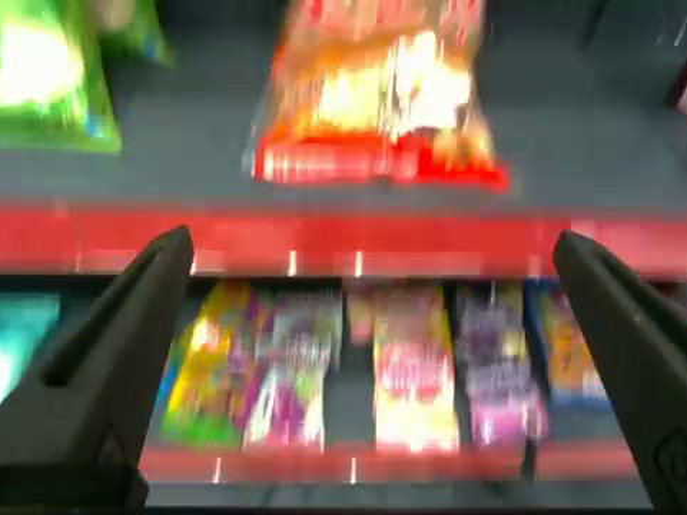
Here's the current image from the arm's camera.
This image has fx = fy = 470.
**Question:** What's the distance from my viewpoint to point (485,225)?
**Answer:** Close to 317 millimeters.

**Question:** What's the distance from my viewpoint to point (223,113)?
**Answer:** Close to 387 millimeters.

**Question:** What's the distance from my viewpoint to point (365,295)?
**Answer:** Close to 763 millimeters.

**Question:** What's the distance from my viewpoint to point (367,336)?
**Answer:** Close to 703 millimeters.

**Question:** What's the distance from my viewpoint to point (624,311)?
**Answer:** Close to 98 millimeters.

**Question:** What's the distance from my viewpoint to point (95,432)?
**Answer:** Close to 75 millimeters.

